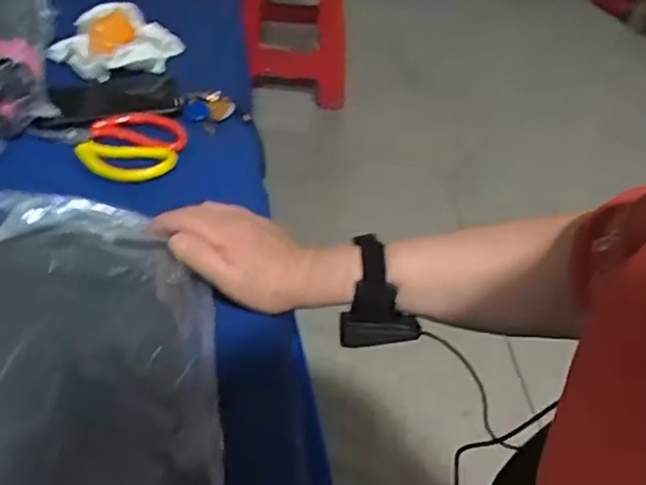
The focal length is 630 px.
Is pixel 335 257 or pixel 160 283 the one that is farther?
pixel 335 257

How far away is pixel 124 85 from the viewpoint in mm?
775

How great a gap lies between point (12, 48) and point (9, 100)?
5.9 cm

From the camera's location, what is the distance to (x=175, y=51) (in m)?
0.816

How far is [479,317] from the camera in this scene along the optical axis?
51.6 cm

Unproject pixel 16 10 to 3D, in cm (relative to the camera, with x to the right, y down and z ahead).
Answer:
(-40.1, -30.4, 78.7)

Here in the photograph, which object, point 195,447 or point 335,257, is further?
point 335,257

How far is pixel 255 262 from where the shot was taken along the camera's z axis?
1.677 feet

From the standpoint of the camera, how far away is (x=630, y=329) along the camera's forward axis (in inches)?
11.18

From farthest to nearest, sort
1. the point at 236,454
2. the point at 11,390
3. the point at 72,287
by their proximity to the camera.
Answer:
the point at 236,454
the point at 72,287
the point at 11,390

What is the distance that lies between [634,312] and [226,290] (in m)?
0.315

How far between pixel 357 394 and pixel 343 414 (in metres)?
0.051

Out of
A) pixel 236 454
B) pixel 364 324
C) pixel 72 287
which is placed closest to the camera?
pixel 72 287

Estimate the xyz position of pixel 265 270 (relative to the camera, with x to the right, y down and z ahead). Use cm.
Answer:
(-4.7, 2.3, 51.1)

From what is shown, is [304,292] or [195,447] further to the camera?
[304,292]

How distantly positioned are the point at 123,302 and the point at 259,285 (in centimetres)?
11.9

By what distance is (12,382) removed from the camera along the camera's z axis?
366mm

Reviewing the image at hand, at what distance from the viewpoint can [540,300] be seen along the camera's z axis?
1.636ft

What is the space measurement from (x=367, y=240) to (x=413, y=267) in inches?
1.86

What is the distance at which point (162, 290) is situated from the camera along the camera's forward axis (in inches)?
18.27

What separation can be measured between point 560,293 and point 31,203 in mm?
413

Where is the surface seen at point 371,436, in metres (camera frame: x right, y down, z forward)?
(0.094, 0.384, 1.250)

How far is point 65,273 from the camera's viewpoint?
446 mm
